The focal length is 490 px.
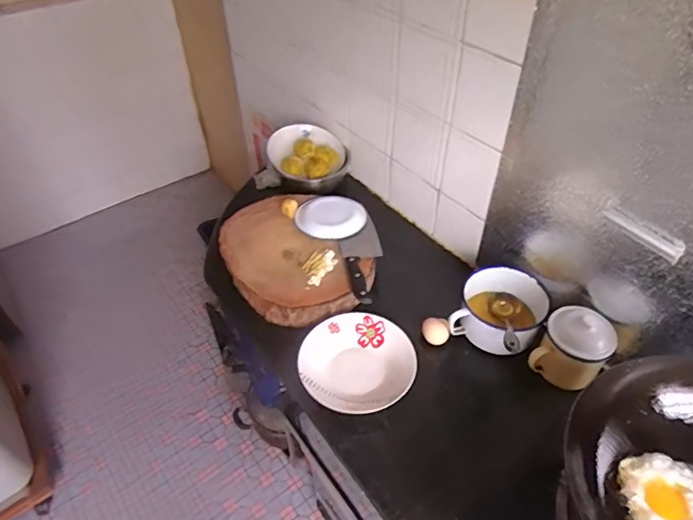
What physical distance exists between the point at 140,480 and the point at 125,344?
62.6cm

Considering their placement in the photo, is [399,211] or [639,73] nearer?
[639,73]

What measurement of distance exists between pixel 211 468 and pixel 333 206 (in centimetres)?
92.6

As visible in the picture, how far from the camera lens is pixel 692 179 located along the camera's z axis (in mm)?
602

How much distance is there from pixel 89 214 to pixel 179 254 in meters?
0.584

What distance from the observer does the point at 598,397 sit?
22.29 inches

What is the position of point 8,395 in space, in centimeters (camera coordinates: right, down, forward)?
(-110.5, 44.3, 161.7)

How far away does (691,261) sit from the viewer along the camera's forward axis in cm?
65.1

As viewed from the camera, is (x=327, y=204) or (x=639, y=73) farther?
(x=327, y=204)

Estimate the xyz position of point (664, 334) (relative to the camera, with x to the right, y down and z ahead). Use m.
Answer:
(0.472, 0.111, 0.729)

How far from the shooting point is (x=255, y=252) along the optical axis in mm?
965

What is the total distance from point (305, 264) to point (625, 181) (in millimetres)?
547

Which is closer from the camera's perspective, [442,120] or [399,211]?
[442,120]

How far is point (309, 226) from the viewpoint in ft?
3.277

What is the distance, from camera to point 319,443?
1.453m

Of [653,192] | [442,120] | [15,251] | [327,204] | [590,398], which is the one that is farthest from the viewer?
[15,251]

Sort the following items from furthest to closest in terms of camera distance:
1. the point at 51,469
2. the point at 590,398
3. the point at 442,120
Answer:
1. the point at 51,469
2. the point at 442,120
3. the point at 590,398

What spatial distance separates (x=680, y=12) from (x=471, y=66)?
0.355 metres

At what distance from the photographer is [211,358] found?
173.9 centimetres

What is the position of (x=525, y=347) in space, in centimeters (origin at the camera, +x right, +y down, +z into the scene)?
(29.9, 14.6, 82.0)

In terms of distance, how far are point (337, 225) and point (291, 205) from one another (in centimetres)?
11.0

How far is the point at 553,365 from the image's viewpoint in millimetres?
818

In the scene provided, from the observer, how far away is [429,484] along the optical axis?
73.7 cm
